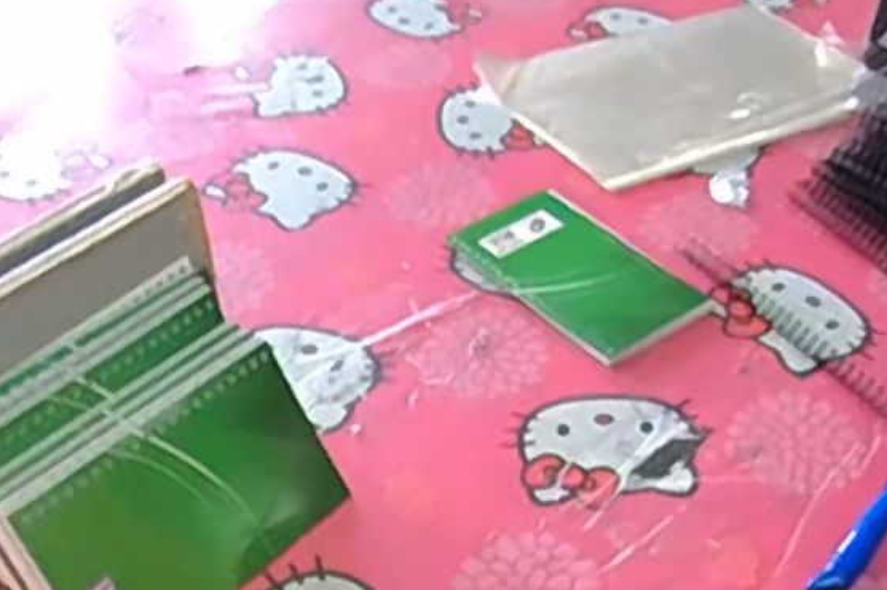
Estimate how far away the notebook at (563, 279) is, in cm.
62.1
